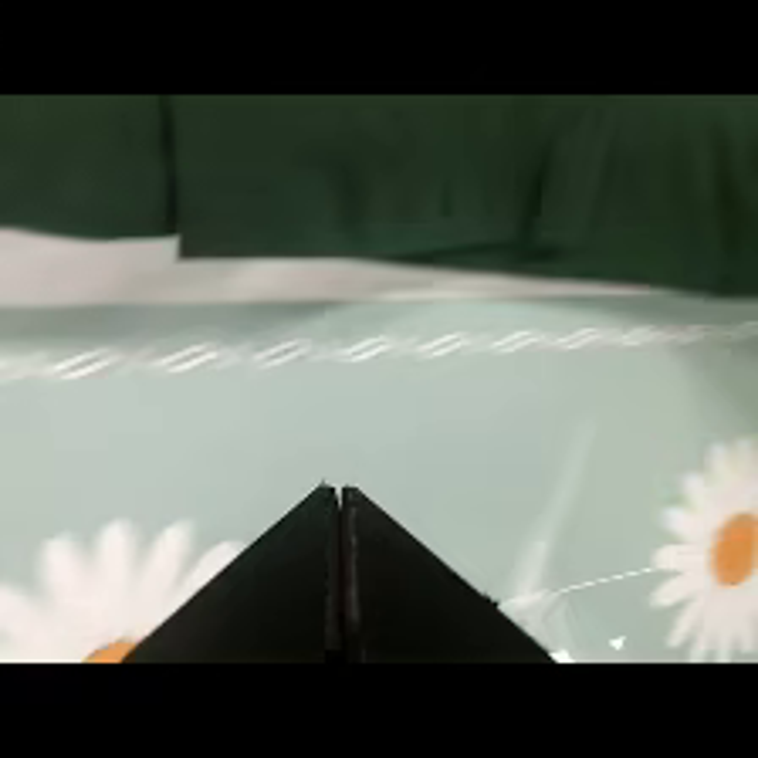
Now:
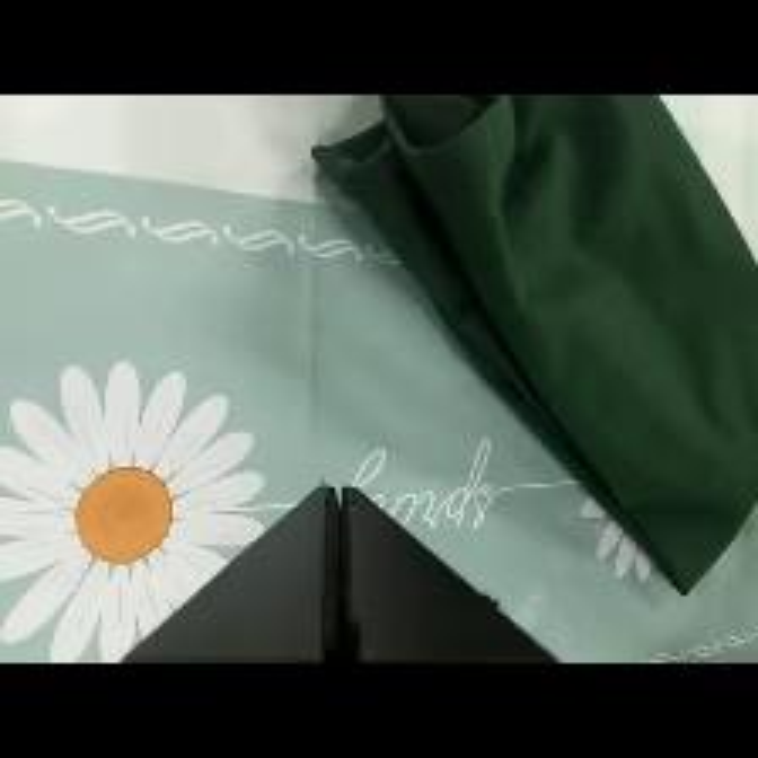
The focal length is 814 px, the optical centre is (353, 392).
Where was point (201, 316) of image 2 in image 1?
[202, 456]
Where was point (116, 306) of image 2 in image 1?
[104, 460]
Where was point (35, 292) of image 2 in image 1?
[9, 459]
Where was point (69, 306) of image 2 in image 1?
[49, 468]
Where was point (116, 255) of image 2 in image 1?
[100, 403]
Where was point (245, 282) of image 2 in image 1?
[251, 410]
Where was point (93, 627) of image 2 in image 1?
out of view
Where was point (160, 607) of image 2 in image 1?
out of view
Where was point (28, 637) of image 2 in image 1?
out of view
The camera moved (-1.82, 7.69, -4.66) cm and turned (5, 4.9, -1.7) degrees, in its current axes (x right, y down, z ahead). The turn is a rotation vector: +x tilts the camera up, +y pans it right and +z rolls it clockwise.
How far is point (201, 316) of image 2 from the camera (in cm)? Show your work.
Same point in image 1: (202, 456)
Lens distortion: small
With the camera's turn undone = (202, 456) rotated by (-5, -4.9, 1.7) degrees = (124, 524)
Shift in y = 524 - 316 = 208 px
Pixels from centre = 524 - 392 = 132 px
Depth = (focal length * move down - pixels from centre * move ahead) / shift = (814 * 7.69 - 132 * (-4.66)) / 208 = (6259.66 - (-615.12)) / 208 = 6874.78 / 208 = 33.1 cm
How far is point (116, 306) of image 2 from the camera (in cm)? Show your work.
Same point in image 1: (104, 460)
Lens distortion: small
With the camera's turn undone = (104, 460) rotated by (-5, -4.9, 1.7) degrees = (19, 527)
Shift in y = 527 - 306 = 221 px
Pixels from centre = 527 - 392 = 135 px
Depth = (focal length * move down - pixels from centre * move ahead) / shift = (814 * 7.69 - 135 * (-4.66)) / 221 = (6259.66 - (-629.1)) / 221 = 6888.76 / 221 = 31.2 cm
